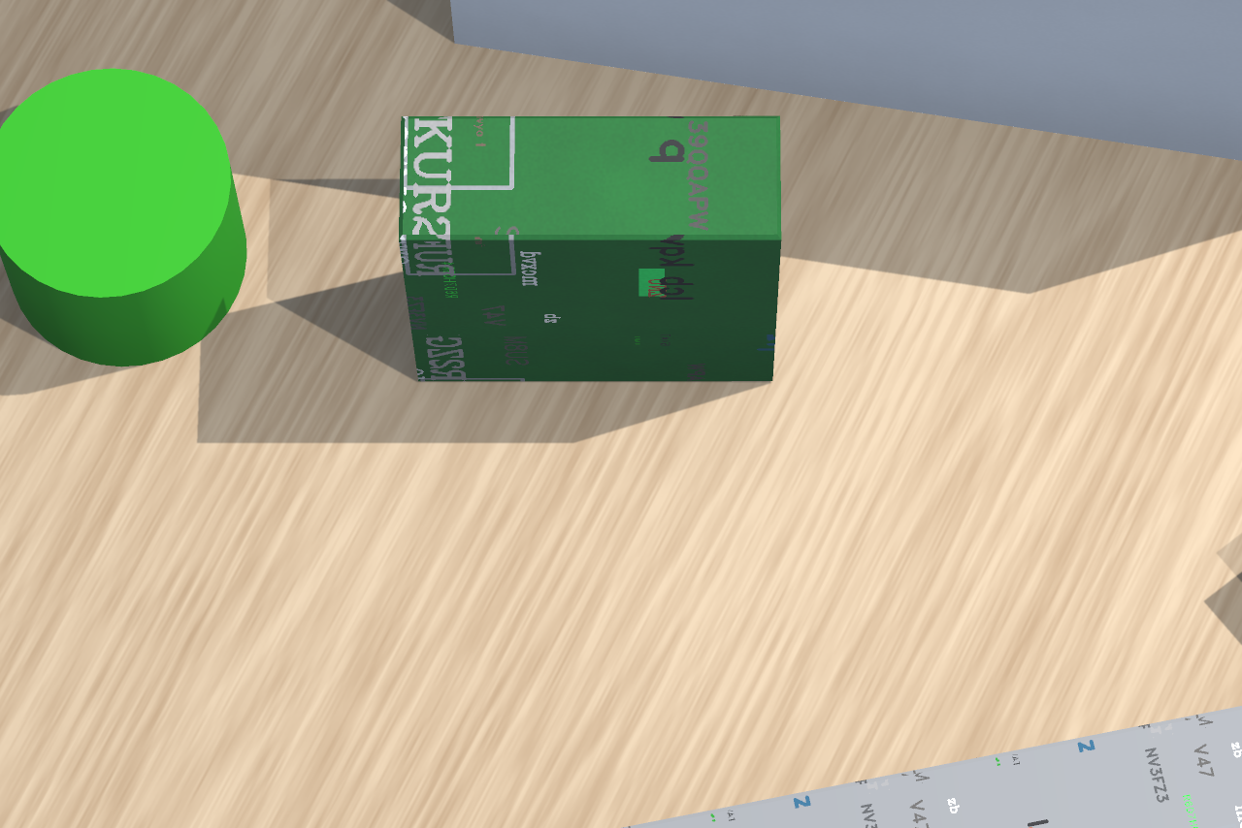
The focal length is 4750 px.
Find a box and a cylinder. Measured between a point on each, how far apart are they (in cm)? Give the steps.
Box: at (591, 246), depth ≈ 90.8 cm
Cylinder: at (118, 217), depth ≈ 95.0 cm
Offset in the image plane ≈ 9.5 cm
Depth offset = 95.0 − 90.8 = 4.2 cm
Distance = √(offset in the image plane² + depth offset²) = √(9.5² + 4.2²) = 10.4 cm
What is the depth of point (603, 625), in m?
0.961
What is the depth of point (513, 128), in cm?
91.2
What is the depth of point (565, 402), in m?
0.977
